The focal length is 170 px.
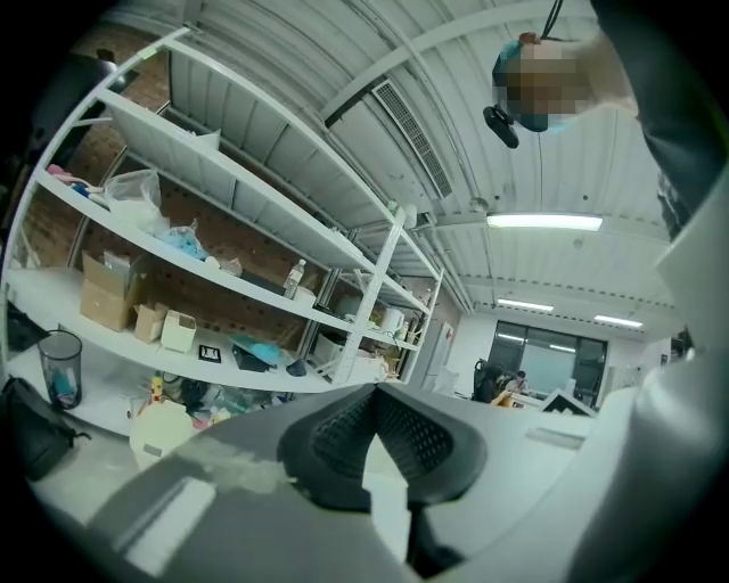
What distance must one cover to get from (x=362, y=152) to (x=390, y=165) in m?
0.29

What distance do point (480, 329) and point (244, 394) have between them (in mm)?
5432

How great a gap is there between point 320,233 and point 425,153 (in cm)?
129.4

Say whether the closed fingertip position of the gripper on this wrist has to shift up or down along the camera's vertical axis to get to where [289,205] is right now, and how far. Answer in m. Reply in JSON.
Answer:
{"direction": "up", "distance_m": 0.460}

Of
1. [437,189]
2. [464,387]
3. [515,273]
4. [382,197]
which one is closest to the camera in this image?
[437,189]

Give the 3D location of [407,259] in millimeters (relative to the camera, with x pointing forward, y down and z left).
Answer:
(1729, -374, -393)

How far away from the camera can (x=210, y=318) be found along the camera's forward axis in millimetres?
954

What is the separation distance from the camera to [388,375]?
1.62 meters

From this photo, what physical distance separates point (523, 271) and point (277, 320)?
377.9cm

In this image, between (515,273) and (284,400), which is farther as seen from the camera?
(515,273)

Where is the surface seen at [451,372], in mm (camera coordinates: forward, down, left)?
(2404, 1217, -1287)

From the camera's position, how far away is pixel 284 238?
118.6 centimetres

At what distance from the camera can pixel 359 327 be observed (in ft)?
3.60

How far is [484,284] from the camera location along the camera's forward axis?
10.578ft

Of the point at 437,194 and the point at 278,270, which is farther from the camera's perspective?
the point at 437,194

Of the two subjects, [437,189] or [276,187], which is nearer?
[276,187]

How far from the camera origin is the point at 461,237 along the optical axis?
246.5 cm

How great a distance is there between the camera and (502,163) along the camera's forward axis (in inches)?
45.62

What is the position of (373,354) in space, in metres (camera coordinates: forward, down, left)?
(1.513, 0.542, -0.035)

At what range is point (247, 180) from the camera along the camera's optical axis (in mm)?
540

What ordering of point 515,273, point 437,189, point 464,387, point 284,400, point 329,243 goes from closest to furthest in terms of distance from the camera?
point 329,243, point 284,400, point 437,189, point 515,273, point 464,387

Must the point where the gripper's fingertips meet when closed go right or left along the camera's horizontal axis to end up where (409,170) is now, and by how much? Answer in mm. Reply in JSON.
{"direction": "right", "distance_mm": 376}

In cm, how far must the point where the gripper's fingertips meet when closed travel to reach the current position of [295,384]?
94.4

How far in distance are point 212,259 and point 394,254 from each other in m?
1.52

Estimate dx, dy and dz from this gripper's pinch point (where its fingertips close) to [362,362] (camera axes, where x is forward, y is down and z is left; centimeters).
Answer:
(108.1, 43.5, 5.4)

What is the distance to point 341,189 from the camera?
1.08m

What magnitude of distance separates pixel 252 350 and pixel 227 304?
0.56m
